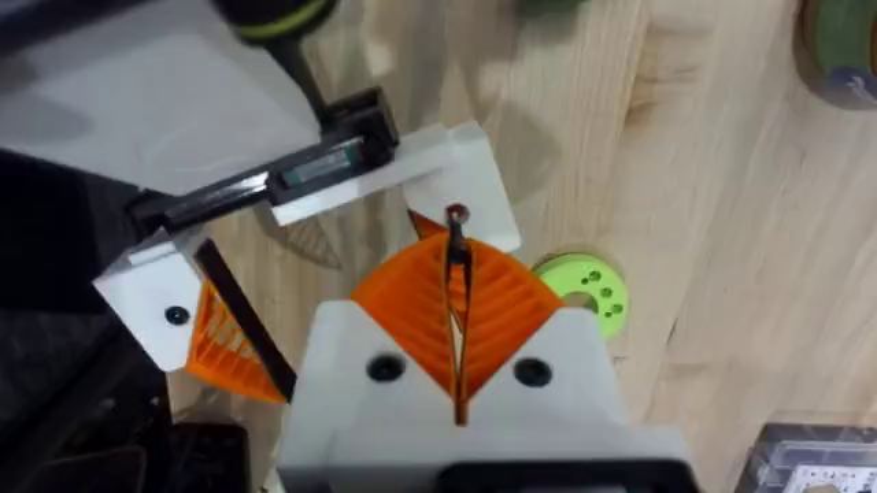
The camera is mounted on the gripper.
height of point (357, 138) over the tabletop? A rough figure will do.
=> 191 millimeters
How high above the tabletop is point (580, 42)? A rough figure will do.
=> 0 millimeters
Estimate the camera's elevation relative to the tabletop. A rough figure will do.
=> 371 millimeters
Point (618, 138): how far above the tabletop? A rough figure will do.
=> 0 millimeters
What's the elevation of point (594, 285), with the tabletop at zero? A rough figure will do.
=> 22 millimeters
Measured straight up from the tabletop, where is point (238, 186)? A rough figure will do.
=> 196 millimeters
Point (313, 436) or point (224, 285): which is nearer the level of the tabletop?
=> Point (224, 285)
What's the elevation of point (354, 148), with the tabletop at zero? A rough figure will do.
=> 192 millimeters
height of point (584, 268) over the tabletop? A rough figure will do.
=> 20 millimeters
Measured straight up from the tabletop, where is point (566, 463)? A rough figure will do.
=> 319 millimeters
